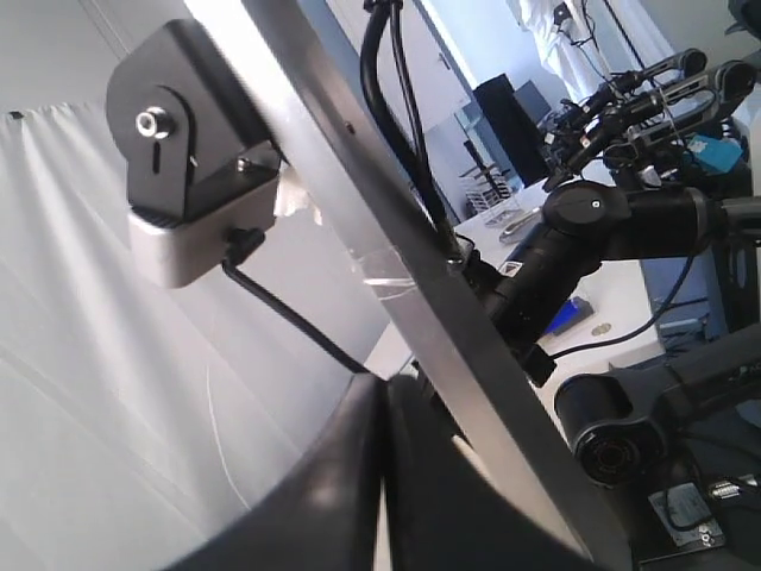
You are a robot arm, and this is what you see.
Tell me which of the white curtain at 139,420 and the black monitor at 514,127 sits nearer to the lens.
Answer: It's the white curtain.
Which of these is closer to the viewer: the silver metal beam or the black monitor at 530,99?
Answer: That's the silver metal beam.
